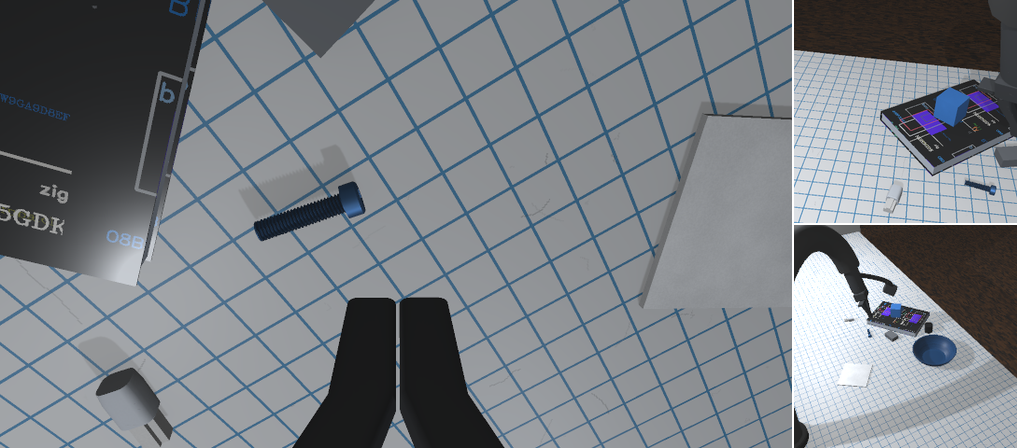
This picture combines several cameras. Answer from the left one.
How far must I translate sideways so my jaws align with the plug located at (135, 407)? Answer: left by 0.104 metres
What's the remaining forward stroke to the tile located at (728, 220)? Answer: 0.095 metres
distance from fingertips to the bolt located at (312, 212)? Answer: 0.089 metres
In order to align with the tile located at (728, 220), should the arm translate left or right? Answer: right
Quick one: depth of the plug located at (135, 407)? Answer: 0.206 metres
